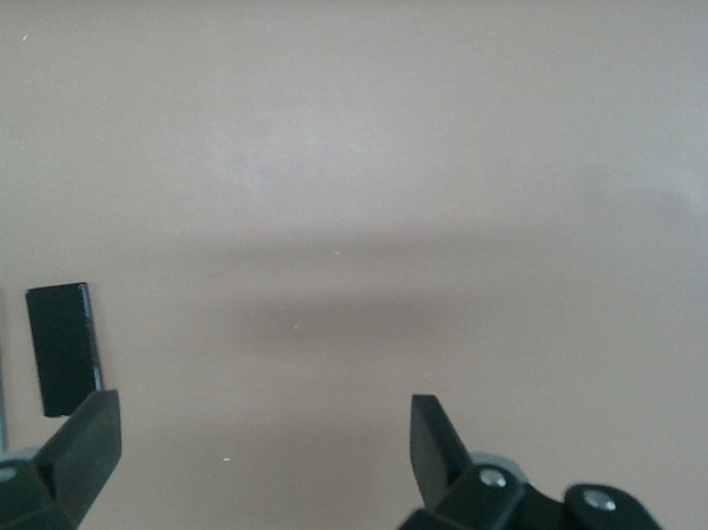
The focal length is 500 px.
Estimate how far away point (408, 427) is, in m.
0.587
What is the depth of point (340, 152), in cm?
56.5
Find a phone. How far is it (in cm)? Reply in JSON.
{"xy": [61, 349], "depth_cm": 57.9}
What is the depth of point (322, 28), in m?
0.555
